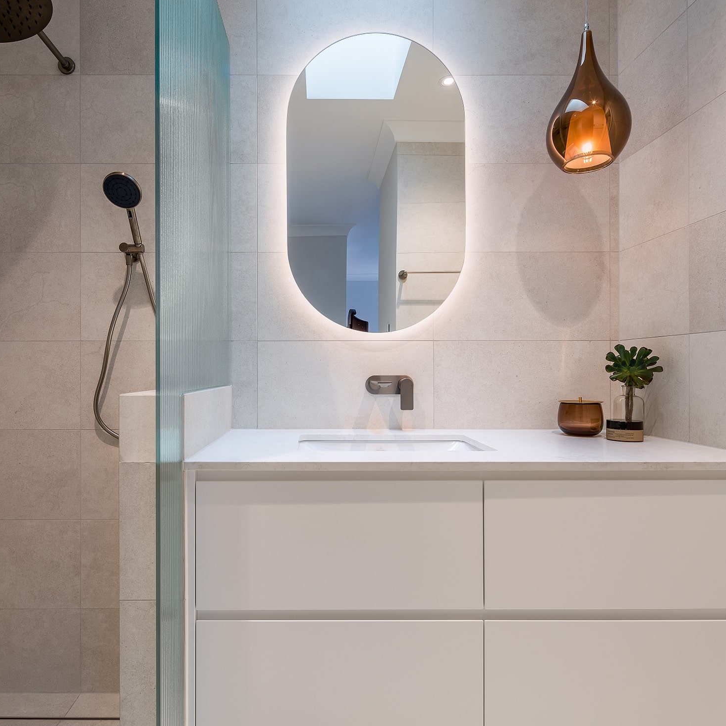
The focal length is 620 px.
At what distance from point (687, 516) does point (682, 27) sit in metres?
1.21

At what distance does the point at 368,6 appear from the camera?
188 centimetres

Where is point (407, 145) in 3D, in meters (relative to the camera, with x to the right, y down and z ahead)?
(0.14, -0.67, 1.90)

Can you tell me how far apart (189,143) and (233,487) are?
0.73 metres

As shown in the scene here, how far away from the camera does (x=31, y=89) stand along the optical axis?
5.95ft

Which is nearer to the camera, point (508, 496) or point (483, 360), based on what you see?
point (508, 496)

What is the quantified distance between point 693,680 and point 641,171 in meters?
1.29

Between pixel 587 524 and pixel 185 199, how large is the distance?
1.07m

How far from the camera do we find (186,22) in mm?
1244

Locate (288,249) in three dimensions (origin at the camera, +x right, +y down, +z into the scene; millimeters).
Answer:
(-231, -352, 1879)

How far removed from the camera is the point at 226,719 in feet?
4.23

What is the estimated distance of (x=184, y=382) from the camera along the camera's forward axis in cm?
126

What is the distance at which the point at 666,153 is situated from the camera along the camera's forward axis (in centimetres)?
171

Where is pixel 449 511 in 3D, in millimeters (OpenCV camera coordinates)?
(175, 305, 1320)

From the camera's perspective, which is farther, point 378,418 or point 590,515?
point 378,418

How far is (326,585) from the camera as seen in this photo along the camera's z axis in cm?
130

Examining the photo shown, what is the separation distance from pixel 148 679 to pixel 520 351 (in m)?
1.32

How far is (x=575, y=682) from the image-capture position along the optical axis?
134 cm

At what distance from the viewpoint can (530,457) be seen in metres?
1.35

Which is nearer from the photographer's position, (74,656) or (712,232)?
(712,232)

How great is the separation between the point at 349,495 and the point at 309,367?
655 mm
